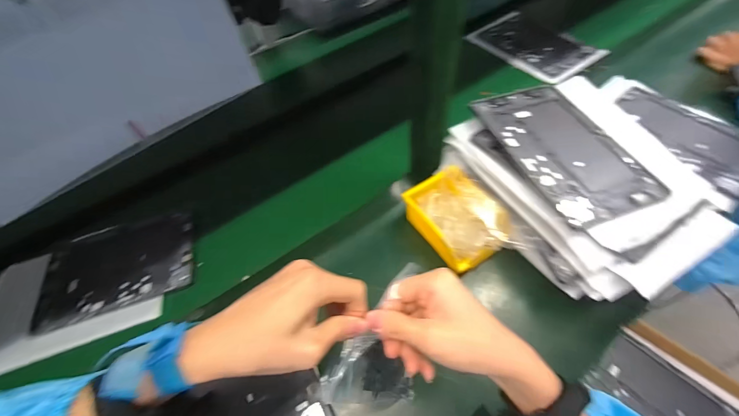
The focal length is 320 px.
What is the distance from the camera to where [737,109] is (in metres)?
0.62

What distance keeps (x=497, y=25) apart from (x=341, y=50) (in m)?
0.43

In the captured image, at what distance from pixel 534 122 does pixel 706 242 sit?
10.52 inches

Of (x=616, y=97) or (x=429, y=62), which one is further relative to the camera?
(x=616, y=97)

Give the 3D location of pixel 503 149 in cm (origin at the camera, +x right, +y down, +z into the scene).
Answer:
(19.7, -8.6, 46.2)

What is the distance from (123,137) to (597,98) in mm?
881

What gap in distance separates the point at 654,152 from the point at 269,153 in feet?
2.27

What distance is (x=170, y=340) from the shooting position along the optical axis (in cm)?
22.3

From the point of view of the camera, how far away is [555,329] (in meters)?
0.46

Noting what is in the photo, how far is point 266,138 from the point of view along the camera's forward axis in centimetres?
70.5

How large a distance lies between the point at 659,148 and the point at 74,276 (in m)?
0.95

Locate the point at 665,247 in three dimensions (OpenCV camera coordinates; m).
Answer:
(0.382, 0.051, 0.406)

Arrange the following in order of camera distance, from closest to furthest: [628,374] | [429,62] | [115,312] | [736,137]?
1. [429,62]
2. [115,312]
3. [736,137]
4. [628,374]

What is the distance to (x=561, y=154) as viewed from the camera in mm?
459

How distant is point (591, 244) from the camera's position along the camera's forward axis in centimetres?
38.1

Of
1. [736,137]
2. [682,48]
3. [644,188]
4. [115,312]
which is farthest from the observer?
[682,48]

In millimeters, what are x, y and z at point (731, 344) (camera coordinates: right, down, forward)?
(1216, 460, 1059)

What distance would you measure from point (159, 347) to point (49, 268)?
1.691 feet

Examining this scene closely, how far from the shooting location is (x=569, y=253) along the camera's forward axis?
15.73 inches

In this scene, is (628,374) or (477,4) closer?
(628,374)

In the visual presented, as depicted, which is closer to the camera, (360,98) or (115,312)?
(115,312)

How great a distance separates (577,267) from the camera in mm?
399

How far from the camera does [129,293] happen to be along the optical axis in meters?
0.51
